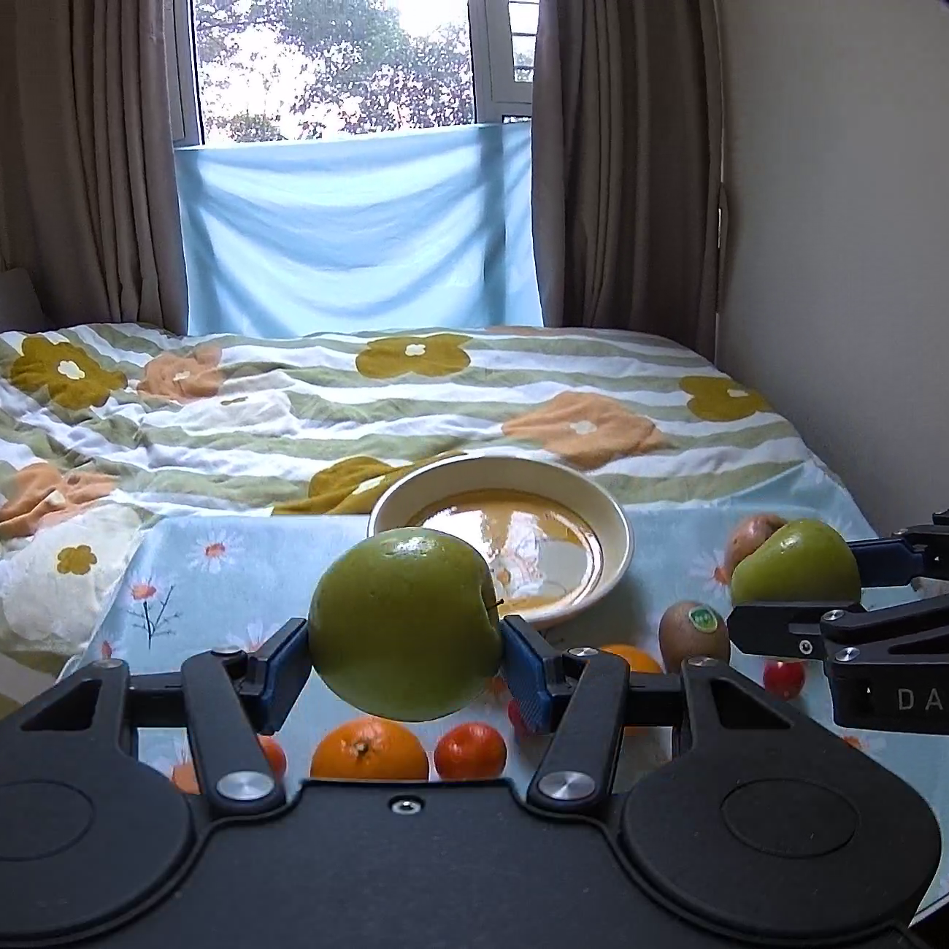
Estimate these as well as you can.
Prompt: Planning a pinch grasp on the green apple at (404, 637): how wide is it, in cm?
Response: 4.6 cm.

Prompt: Between the sticker at (704, 620) and the green apple at (404, 637), what's closest to the camera?
Response: The green apple.

Prompt: Estimate how far from the lens the light blue daisy cloth at (205, 581) is. Answer in cm.
Response: 41.7 cm.

